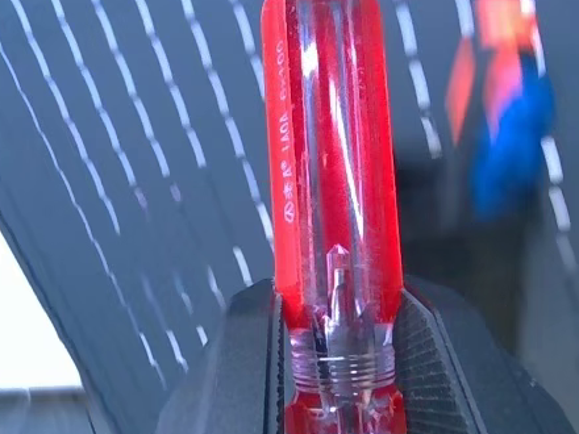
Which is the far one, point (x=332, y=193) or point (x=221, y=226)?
Measured from the camera, the farther of point (x=332, y=193) and point (x=221, y=226) is point (x=221, y=226).
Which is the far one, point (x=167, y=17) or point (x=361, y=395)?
Measured from the camera, the farther of point (x=167, y=17) and point (x=361, y=395) is point (x=167, y=17).
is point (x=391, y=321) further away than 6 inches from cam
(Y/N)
N
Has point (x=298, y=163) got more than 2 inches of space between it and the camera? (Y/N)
Y
